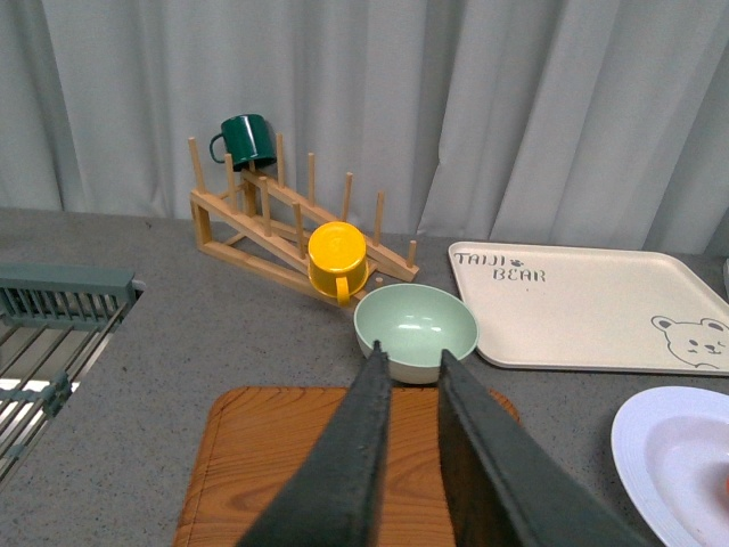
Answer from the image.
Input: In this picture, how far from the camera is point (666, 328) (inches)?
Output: about 24.1 inches
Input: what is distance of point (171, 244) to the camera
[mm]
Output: about 714 millimeters
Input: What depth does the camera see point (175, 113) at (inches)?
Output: about 26.9 inches
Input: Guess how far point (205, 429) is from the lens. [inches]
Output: about 16.5 inches
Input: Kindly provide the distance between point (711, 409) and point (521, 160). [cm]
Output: about 40.6 centimeters
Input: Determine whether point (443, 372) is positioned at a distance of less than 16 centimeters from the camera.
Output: yes
